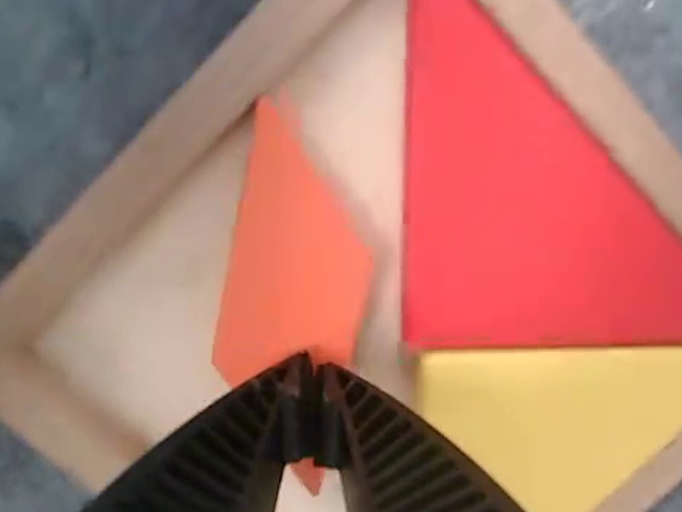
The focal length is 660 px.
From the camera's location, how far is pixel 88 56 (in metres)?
0.12

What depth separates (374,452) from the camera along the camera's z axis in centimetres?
9.9

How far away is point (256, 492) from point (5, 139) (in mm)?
77

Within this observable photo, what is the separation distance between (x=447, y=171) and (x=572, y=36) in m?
0.03

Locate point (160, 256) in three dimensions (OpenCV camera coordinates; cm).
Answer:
(-3.4, 0.0, 12.5)

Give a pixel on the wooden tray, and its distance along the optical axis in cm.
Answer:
[100,236], 12.3 cm

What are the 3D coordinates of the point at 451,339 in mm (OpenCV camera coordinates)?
(21, 15, 122)

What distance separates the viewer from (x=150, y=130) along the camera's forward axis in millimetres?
116

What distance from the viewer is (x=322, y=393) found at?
11.5 centimetres

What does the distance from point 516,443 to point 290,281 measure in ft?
0.18

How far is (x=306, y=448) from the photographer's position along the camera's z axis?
114 millimetres

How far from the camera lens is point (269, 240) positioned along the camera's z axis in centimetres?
12.0

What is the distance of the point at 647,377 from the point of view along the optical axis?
0.12m

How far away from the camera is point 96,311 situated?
4.97 inches
